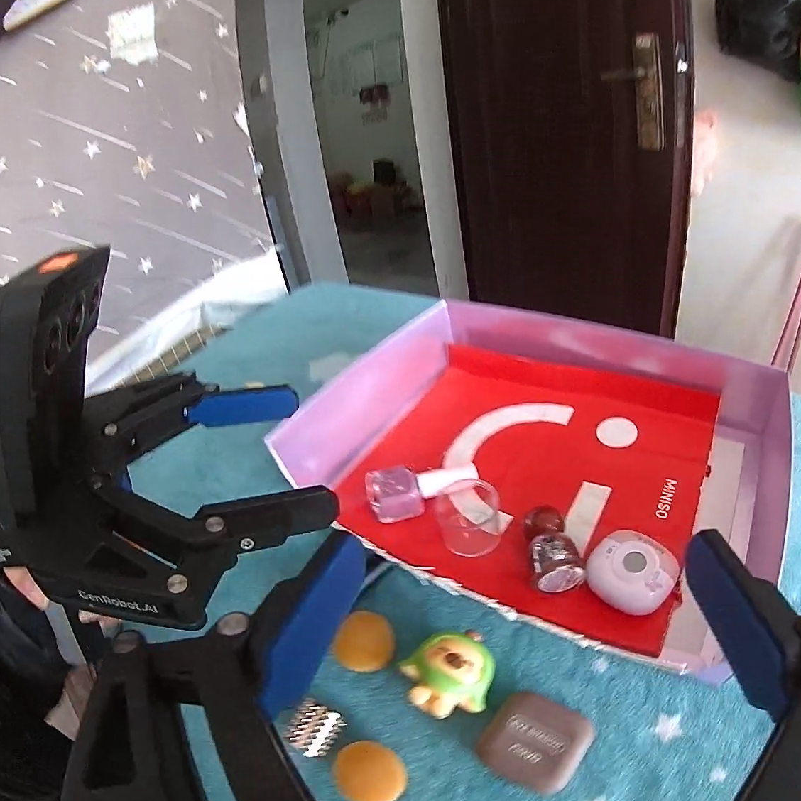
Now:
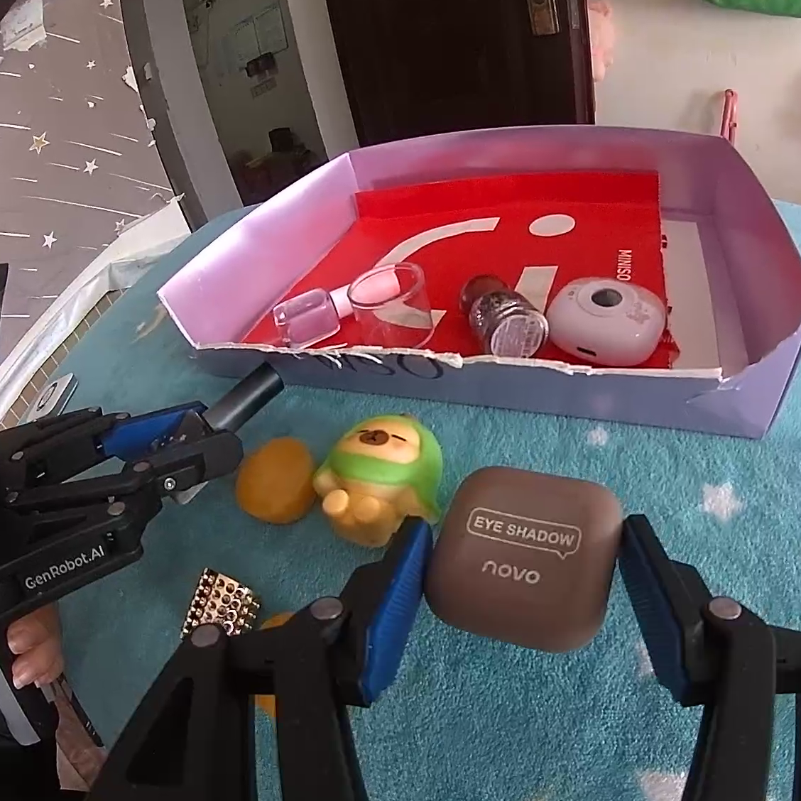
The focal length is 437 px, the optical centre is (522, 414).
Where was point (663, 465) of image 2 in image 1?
[638, 695]
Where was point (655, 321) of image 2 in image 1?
[665, 588]
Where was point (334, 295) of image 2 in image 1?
[421, 482]
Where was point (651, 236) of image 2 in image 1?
[698, 465]
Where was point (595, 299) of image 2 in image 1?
[625, 561]
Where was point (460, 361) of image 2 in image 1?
[513, 616]
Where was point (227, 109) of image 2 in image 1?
[336, 129]
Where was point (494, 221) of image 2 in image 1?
[568, 412]
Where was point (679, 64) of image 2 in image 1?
[775, 186]
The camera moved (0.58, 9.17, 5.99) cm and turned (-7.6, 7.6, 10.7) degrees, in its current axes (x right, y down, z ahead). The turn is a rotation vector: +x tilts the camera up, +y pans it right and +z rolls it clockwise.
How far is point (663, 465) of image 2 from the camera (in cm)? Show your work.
In image 1: (638, 695)
Lens distortion: too large to triangulate
Depth ≈ 15.6 cm
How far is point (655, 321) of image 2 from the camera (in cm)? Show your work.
In image 1: (665, 588)
Lens distortion: too large to triangulate
Depth ≈ 17.7 cm
